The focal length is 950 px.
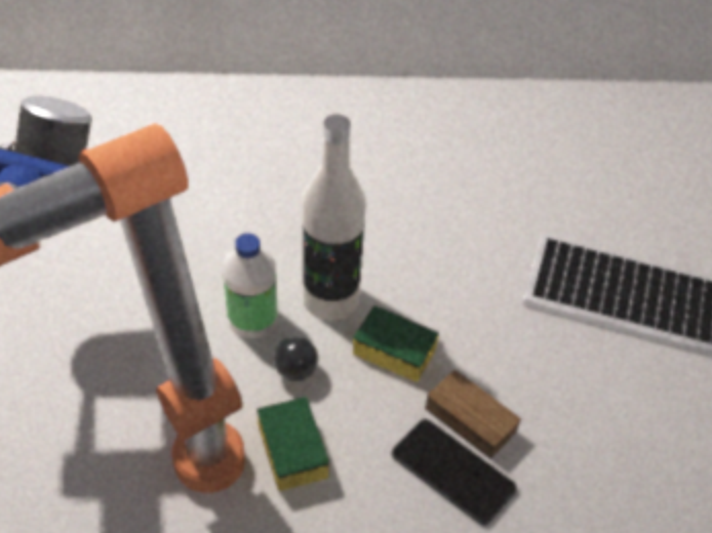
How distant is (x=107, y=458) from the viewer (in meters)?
1.107

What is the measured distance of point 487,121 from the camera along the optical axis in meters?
1.530

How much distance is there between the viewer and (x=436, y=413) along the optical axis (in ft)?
3.786

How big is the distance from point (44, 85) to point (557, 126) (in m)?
0.805

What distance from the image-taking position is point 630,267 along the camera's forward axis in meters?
1.318

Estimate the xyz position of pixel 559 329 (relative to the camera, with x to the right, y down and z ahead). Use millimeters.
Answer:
(273, 84, 1262)

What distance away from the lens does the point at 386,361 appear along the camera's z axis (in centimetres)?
119.2

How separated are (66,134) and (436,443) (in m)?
0.542

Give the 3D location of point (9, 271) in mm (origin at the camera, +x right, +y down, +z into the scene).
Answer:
(-455, 9, 1284)

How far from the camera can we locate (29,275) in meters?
1.281

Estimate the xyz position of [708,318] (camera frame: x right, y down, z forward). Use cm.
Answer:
(47.8, 7.0, 126.3)

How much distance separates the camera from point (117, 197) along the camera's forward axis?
0.792m

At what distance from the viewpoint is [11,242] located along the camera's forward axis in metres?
0.833

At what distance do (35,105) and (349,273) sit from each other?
0.403 m

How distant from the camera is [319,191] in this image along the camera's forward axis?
1105mm
